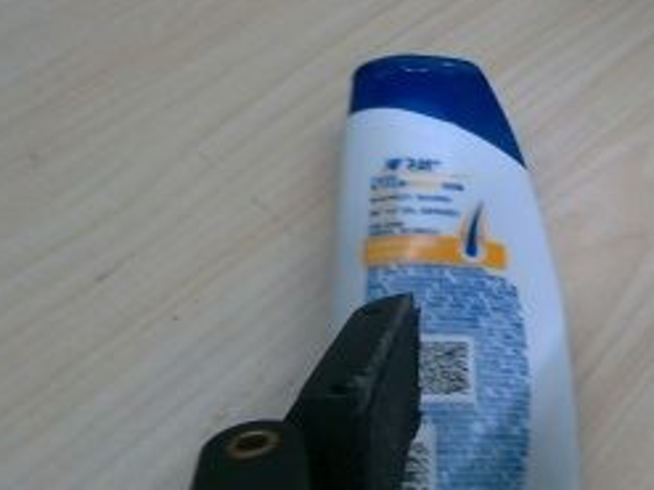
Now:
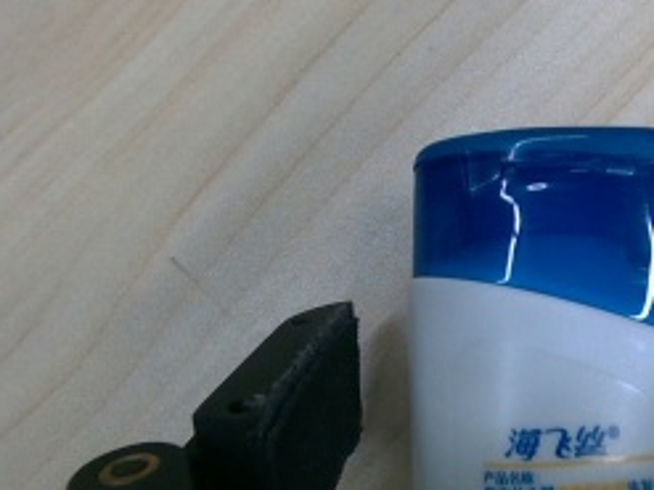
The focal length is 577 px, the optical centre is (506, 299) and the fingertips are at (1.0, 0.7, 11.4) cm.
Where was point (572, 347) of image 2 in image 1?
[418, 129]
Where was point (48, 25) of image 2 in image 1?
[147, 42]
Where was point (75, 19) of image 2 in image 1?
[164, 41]
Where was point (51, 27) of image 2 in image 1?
[149, 44]
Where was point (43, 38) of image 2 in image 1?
[143, 48]
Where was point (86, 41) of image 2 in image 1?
[168, 50]
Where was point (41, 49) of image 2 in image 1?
[140, 52]
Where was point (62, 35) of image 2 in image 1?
[154, 47]
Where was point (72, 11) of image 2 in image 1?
[163, 37]
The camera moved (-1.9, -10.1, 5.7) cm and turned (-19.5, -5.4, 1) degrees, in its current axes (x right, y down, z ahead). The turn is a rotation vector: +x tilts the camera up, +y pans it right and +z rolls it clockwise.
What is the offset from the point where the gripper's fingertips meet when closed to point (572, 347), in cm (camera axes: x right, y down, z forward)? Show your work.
Match in image 1: (418, 129)
Lens distortion: small
With the camera's turn undone = (418, 129) rotated by (19.5, 5.4, -1) degrees = (457, -114)
Parallax in y = -114 - 347 = -461 px
Pixels from centre = -114 - 299 = -413 px
Depth = (focal length * move down - pixels from centre * move ahead) / parallax = (577 * (-10.1) - (-413) * 5.7) / (-461) = (-5827.7 - (-2354.1)) / (-461) = -3473.6 / (-461) = 7.5 cm
Right of the camera = (x - centre x) * depth / focal length = (572 - 506) * 7.5 / 577 = 0.9 cm
Down from the camera = (y - centre y) * depth / focal length = (347 - 299) * 7.5 / 577 = 0.6 cm
From the fingertips = (right, down, depth) - fingertips = (0.9, 0.6, 7.5) - (1.0, 0.7, 11.4) = (-0.1, -0.1, -3.9) cm
If I closed now, would that point be between the fingertips? maybe
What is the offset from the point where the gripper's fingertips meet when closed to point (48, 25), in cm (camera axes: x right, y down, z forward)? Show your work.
Match in image 1: (147, 42)
Lens distortion: small
With the camera's turn undone = (147, 42) rotated by (19.5, 5.4, -1) degrees = (136, -213)
Parallax in y = -213 - 25 = -238 px
Pixels from centre = -213 - 299 = -512 px
Depth = (focal length * move down - pixels from centre * move ahead) / parallax = (577 * (-10.1) - (-512) * 5.7) / (-238) = (-5827.7 - (-2918.4)) / (-238) = -2909.3 / (-238) = 12.2 cm
Right of the camera: about -9.8 cm
Down from the camera: about -5.9 cm
From the fingertips = (right, down, depth) - fingertips = (-9.8, -5.9, 12.2) - (1.0, 0.7, 11.4) = (-10.8, -6.6, 0.8) cm
If I closed now, would that point be between the fingertips? no
